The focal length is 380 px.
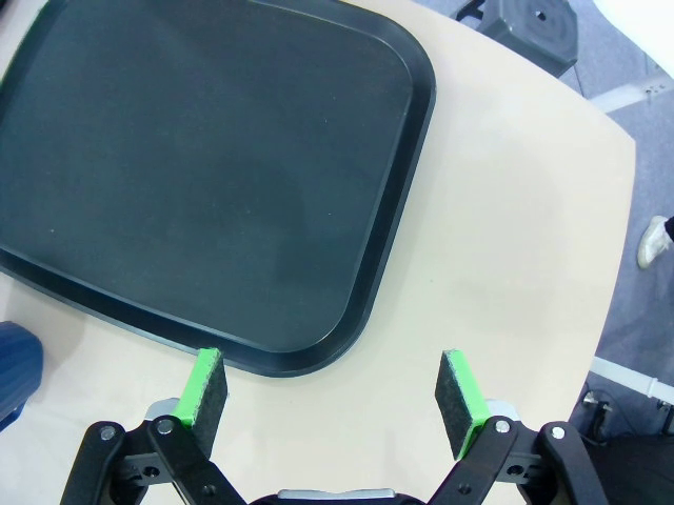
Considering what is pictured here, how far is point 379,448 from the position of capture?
270mm

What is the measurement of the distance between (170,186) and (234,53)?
106 mm

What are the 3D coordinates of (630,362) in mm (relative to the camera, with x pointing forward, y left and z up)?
(1328, -1336, -465)

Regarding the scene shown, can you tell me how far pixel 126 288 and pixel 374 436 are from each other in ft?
0.69

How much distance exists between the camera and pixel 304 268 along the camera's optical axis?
9.93 inches

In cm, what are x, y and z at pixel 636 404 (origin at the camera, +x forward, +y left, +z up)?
(128.6, -139.3, -67.2)

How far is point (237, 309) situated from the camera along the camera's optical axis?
247 millimetres

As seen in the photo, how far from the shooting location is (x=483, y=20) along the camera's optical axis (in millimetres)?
818

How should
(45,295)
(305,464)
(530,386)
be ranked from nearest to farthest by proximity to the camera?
1. (45,295)
2. (305,464)
3. (530,386)

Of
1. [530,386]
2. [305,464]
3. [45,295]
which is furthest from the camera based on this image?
[530,386]

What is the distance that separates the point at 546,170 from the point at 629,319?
155.0cm

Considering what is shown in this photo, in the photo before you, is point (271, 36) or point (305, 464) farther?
point (305, 464)

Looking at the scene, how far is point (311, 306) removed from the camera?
25.4 centimetres

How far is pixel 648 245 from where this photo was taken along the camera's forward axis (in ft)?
4.13

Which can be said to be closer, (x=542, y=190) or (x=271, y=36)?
(x=271, y=36)

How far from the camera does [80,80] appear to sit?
22.1 centimetres

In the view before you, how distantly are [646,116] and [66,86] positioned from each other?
2.07 m

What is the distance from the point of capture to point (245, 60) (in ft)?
0.79

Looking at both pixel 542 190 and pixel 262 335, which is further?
pixel 542 190

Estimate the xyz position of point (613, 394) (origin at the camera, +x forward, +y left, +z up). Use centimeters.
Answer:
(126.6, -119.1, -57.7)

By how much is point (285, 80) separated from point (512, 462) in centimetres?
25.5

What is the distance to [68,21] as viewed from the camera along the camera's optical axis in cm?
21.4

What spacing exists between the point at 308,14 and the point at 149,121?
141 mm
